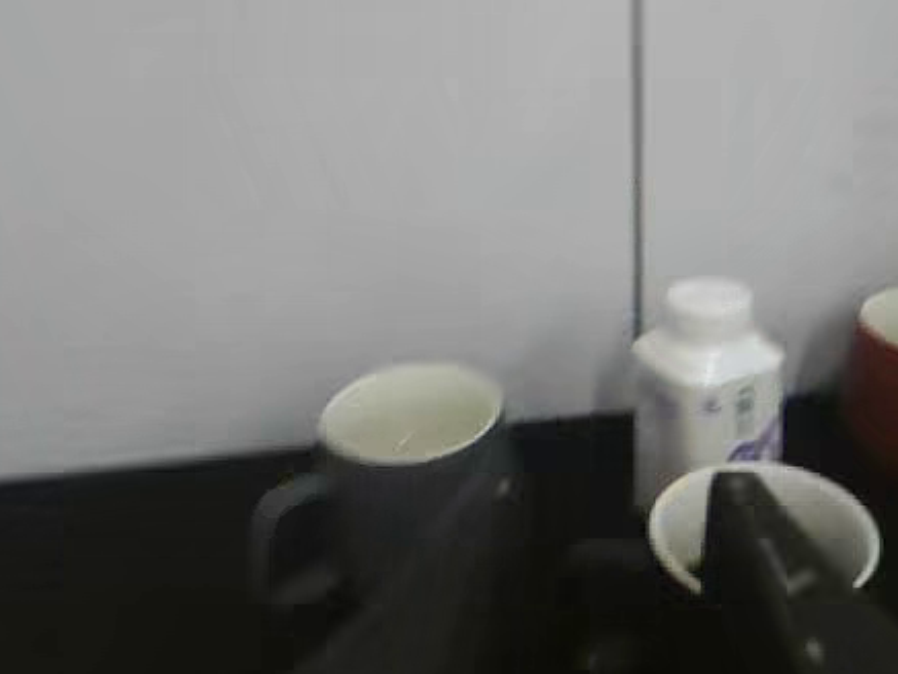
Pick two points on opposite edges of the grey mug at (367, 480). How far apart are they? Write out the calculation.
Real span ≈ 15.0 cm
Edge pixels: (255, 591), (478, 372)
Apparent span = √((478 - 255)² + (591 - 372)²) = 313 px
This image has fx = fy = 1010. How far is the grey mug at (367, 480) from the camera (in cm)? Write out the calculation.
Distance = focal length · real span / apparent span = 1010 · 15.0 / 313 = 48.4 cm
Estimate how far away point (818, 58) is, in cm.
54.2
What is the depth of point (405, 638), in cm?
8.1
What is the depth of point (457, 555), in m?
0.094
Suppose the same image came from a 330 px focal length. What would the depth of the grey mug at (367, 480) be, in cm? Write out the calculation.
Distance = focal length · real span / apparent span = 330 · 15.0 / 313 = 15.8 cm
